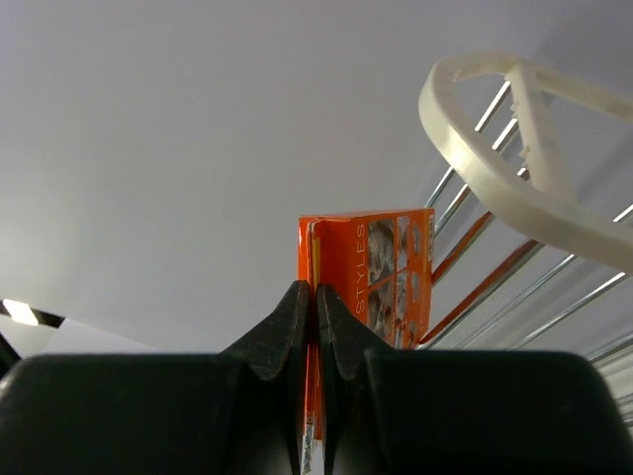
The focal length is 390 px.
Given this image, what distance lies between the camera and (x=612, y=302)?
1.484 ft

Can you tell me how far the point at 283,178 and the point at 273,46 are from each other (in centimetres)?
14.6

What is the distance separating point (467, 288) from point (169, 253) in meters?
0.433

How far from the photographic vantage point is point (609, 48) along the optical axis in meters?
0.281

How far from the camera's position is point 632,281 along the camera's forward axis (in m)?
0.422

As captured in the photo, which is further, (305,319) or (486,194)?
(486,194)

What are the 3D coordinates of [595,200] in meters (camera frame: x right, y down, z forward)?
(0.270, -0.034, 0.369)

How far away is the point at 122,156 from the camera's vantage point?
0.457 metres

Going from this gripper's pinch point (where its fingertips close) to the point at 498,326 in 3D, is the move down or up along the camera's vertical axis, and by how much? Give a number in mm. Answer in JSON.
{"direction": "down", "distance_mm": 106}

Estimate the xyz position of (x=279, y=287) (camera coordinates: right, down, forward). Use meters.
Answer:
(-0.055, 0.080, 0.611)

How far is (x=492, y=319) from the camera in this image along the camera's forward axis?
0.523 metres

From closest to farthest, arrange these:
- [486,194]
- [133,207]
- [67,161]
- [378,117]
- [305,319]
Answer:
[305,319] → [486,194] → [378,117] → [67,161] → [133,207]

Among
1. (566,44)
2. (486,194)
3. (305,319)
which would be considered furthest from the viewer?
(566,44)

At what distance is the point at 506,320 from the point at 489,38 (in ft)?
1.234

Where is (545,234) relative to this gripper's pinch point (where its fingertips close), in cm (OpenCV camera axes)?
(11.0, -2.0, 2.9)

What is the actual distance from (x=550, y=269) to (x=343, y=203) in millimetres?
246

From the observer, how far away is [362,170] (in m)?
0.411

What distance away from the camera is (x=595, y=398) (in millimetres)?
31

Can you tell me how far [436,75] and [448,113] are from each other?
39 mm

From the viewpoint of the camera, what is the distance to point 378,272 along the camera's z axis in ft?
0.587

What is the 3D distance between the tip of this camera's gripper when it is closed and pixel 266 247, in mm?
397

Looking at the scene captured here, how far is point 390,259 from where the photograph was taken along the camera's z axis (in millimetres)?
192

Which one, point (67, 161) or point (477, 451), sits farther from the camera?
point (67, 161)

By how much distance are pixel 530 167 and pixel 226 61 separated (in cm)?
26.5

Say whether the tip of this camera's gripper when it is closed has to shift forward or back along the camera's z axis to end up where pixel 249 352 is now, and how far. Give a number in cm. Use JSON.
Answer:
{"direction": "back", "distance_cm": 6.8}

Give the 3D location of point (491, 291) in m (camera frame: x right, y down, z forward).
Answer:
(0.101, 0.032, 0.222)

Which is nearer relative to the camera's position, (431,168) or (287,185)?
(431,168)
